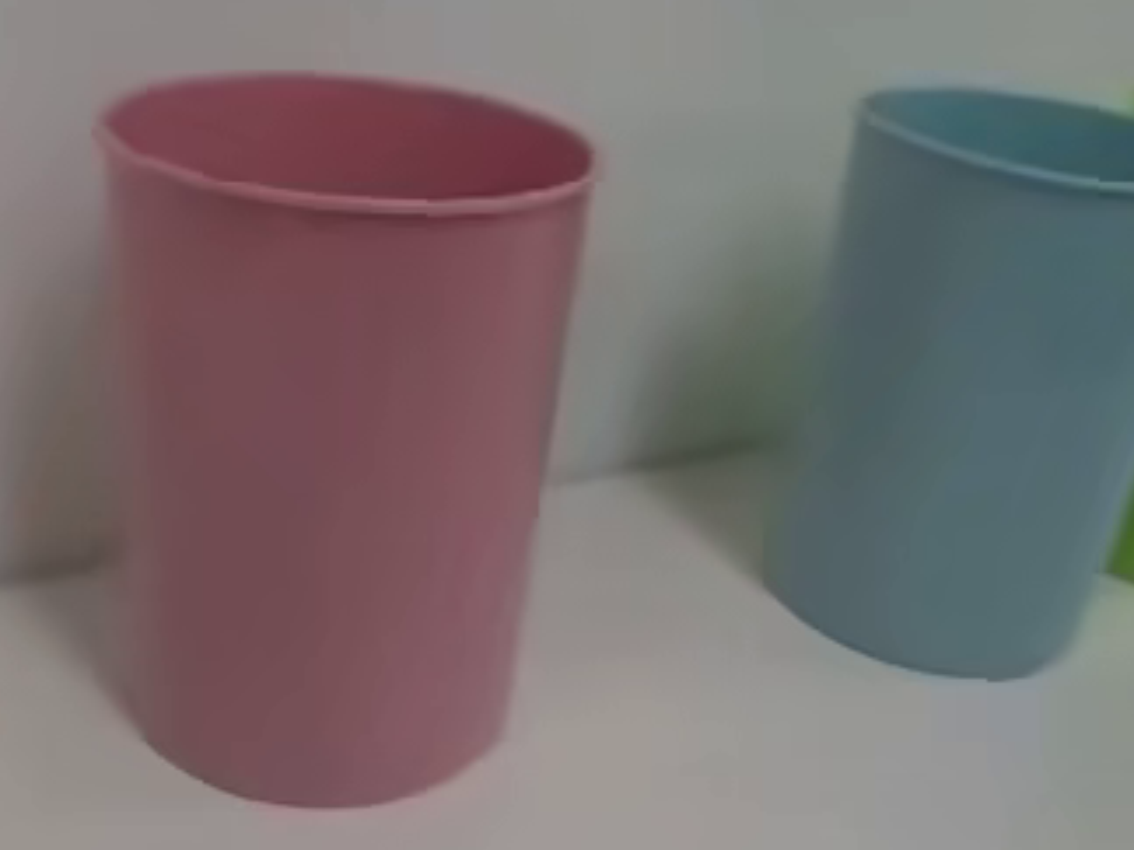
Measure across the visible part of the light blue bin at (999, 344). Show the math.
True size ≈ 26.3 cm
Edges: (953, 671), (1069, 106)
Apparent size = √((1069 − 953)² + (671 − 106)²) = 577 px
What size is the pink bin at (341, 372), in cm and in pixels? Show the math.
True size ≈ 26.7 cm
Edges: (348, 82), (348, 802)
Apparent size = 802 − 82 = 720 px
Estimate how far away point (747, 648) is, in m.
0.611
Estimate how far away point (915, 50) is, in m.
0.689
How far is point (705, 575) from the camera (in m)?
0.664
